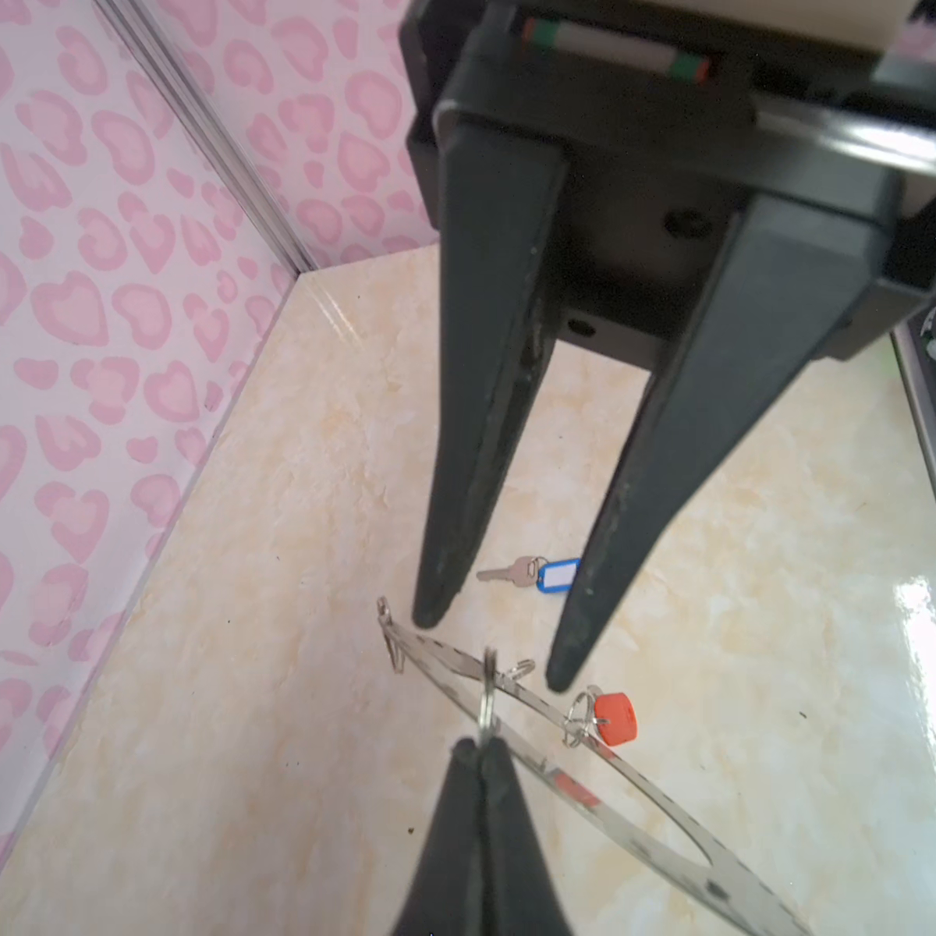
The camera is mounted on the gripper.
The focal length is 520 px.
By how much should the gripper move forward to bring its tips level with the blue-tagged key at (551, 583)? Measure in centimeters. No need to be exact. approximately 26 centimeters
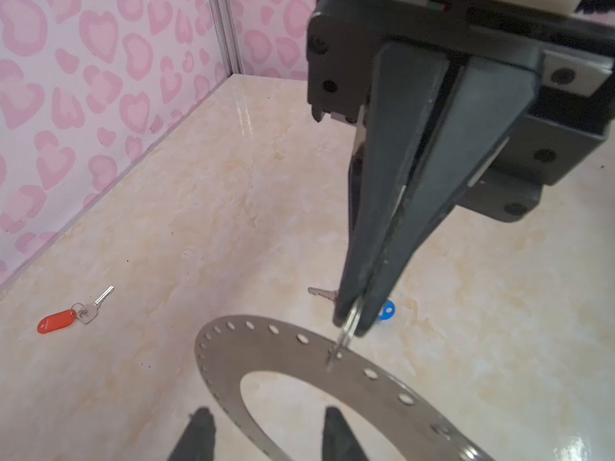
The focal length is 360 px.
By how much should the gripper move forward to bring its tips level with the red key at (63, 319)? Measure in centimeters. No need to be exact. approximately 29 centimeters
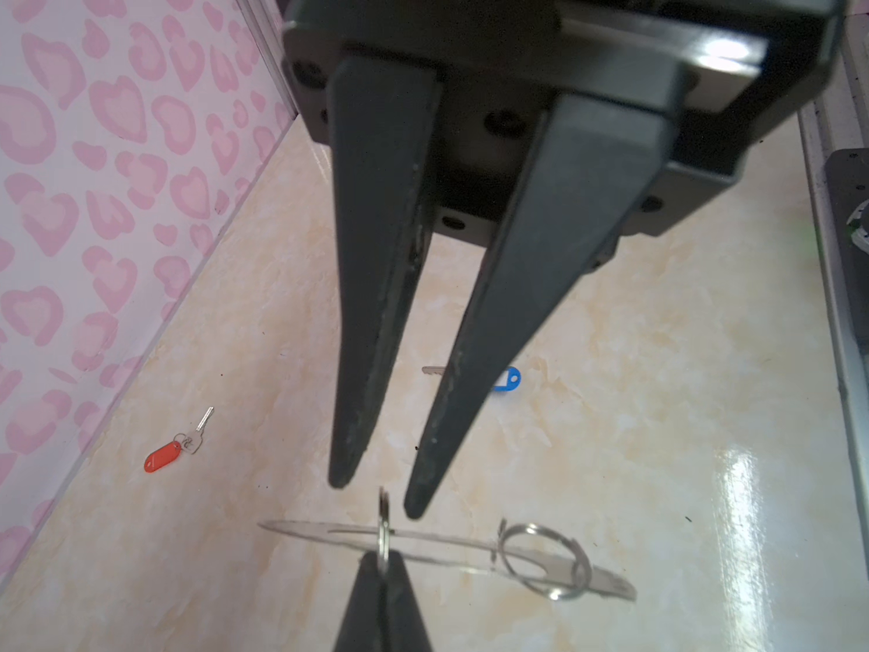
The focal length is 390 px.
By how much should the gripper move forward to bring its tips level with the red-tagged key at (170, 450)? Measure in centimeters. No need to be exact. approximately 30 centimeters
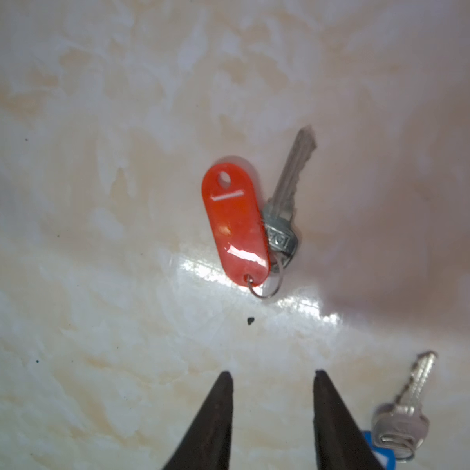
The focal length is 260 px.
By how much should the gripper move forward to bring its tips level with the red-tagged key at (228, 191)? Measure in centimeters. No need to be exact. approximately 4 centimeters
